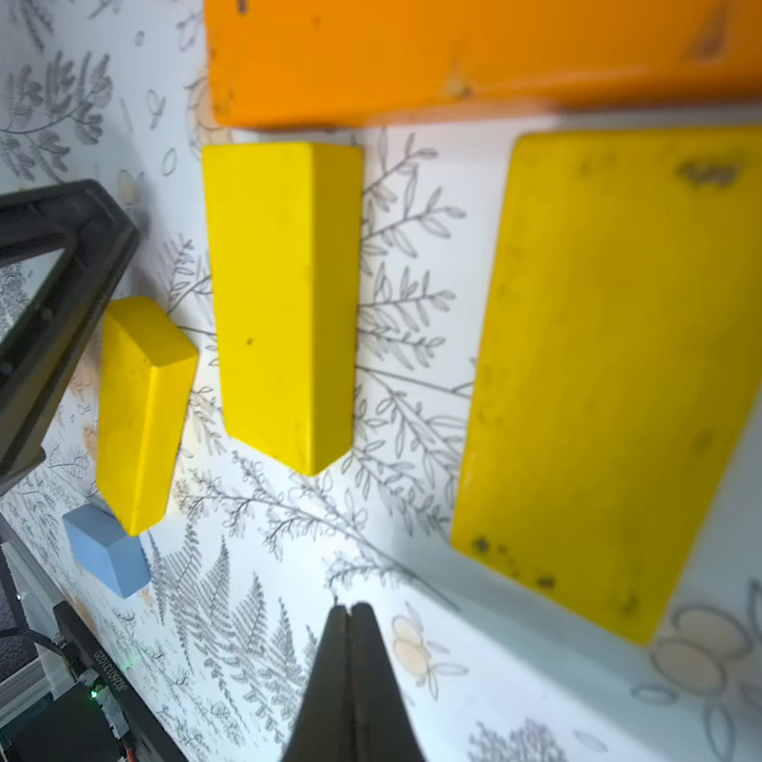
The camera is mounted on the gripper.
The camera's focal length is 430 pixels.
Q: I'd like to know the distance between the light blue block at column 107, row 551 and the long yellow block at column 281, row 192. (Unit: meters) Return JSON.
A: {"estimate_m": 0.188}
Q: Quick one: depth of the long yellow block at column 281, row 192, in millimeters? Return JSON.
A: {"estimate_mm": 70}
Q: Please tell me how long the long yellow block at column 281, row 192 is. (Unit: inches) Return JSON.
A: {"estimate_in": 2.2}
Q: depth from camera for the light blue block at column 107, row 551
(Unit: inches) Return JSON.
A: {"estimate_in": 7.7}
